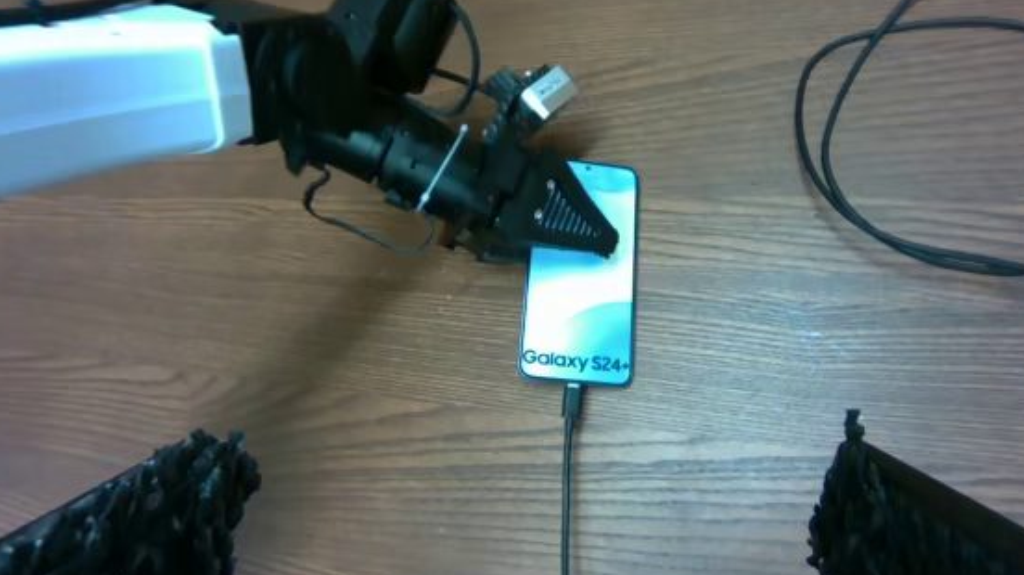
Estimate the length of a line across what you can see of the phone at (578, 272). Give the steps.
Real size ≈ 7.6 cm
Edge pixels: (528, 271), (635, 274)
Size in the image = √((635 − 528)² + (274 − 271)²) = 107 px
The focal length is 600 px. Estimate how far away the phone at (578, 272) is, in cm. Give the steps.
Depth = focal length × real size / size in the image = 600 × 7.6 / 107 = 42.6 cm
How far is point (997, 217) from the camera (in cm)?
36.9
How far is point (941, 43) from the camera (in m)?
0.416
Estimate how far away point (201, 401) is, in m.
0.498
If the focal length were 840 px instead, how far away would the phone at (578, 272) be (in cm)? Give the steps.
Depth = focal length × real size / size in the image = 840 × 7.6 / 107 = 59.7 cm
